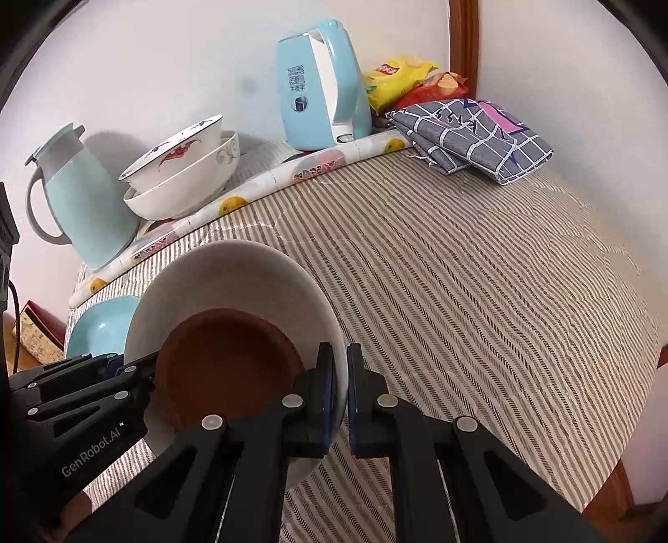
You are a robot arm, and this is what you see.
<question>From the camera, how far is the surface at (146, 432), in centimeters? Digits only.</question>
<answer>8</answer>
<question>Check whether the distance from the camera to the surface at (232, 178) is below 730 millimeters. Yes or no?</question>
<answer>Yes.</answer>
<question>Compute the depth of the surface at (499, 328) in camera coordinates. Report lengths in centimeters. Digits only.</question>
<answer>19</answer>
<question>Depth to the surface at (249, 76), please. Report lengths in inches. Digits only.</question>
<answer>12</answer>
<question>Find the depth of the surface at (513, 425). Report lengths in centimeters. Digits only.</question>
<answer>14</answer>
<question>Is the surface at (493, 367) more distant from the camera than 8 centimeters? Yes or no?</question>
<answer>Yes.</answer>
